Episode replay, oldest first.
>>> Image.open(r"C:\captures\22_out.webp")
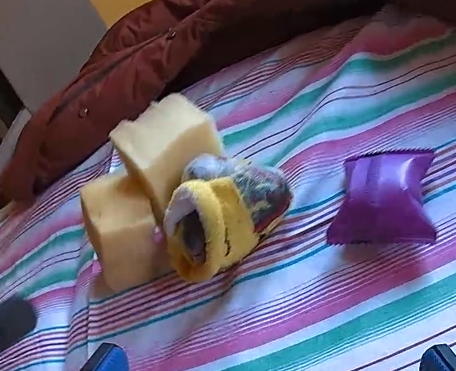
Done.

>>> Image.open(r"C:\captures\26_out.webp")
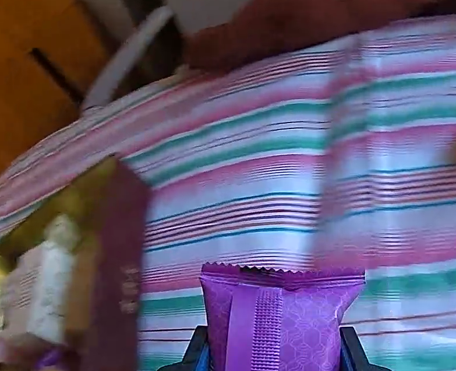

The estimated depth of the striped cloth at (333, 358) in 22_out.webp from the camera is 14.9 cm.
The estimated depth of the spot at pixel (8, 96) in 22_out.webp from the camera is 98.9 cm.
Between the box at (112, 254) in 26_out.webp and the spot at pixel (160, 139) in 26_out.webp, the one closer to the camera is the box at (112, 254) in 26_out.webp.
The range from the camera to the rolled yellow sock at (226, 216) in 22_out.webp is 18.5 cm.
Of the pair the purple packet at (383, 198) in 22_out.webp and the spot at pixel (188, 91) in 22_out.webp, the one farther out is the spot at pixel (188, 91) in 22_out.webp.
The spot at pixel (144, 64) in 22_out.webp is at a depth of 35.6 cm.
